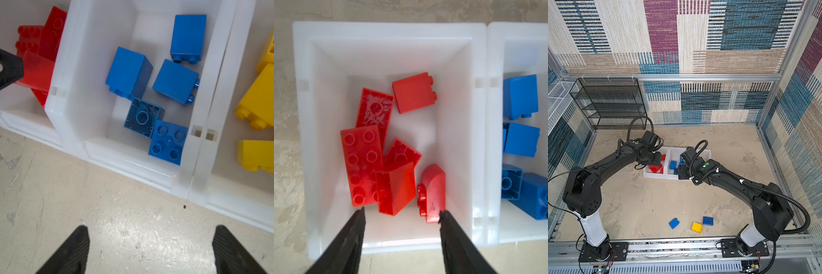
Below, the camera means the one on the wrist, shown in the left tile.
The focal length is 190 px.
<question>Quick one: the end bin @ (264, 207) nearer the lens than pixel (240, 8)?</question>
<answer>No.</answer>
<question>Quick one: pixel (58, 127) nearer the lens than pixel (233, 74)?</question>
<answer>No.</answer>
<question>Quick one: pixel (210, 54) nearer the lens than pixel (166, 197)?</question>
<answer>Yes.</answer>
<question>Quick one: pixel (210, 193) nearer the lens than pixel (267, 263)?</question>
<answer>Yes.</answer>
